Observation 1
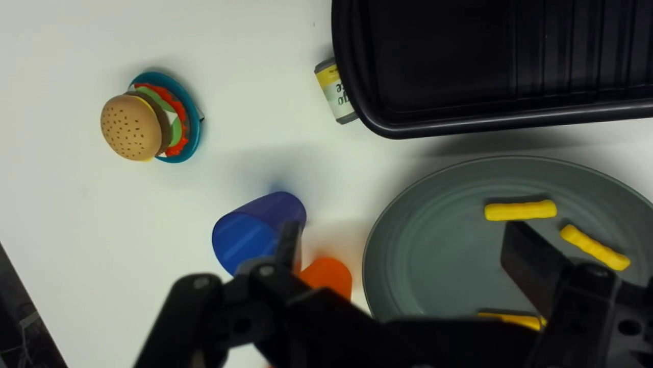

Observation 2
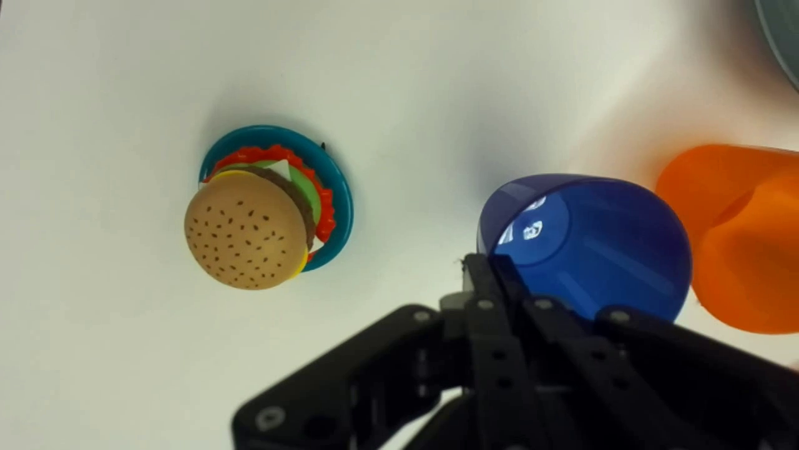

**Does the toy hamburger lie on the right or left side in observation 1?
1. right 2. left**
2

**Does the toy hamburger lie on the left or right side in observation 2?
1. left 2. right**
1

